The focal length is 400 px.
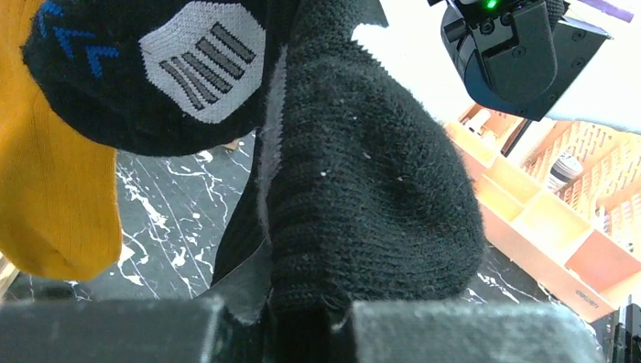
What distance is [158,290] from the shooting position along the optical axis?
0.327 m

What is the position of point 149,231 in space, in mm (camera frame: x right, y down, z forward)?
(-159, 46, 360)

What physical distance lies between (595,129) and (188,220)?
28.61 inches

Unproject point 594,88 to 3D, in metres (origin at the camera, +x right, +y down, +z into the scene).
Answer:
(0.164, -0.056, 0.242)

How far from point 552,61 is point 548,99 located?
35 mm

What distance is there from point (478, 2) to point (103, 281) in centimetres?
32.7

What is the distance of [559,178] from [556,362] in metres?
0.836

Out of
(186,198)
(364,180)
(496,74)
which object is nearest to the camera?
(364,180)

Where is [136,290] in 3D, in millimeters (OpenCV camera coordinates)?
(-152, 90, 318)

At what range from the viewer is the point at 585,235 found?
553mm

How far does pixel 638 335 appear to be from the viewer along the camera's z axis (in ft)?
1.845

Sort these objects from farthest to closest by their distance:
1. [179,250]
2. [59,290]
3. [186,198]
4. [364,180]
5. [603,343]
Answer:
[603,343]
[186,198]
[179,250]
[59,290]
[364,180]

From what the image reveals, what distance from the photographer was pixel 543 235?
590 millimetres

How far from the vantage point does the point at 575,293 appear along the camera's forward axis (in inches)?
21.79

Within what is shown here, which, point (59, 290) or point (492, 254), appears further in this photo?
point (492, 254)

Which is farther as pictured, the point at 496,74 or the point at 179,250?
the point at 179,250

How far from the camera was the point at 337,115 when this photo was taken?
0.070 meters

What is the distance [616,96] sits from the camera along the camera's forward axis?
24.8 centimetres

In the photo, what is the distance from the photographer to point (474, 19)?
20.9 cm

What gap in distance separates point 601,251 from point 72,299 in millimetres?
640

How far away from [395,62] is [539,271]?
58.7 centimetres

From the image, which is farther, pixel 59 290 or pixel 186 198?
pixel 186 198

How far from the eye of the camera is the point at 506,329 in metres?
0.033
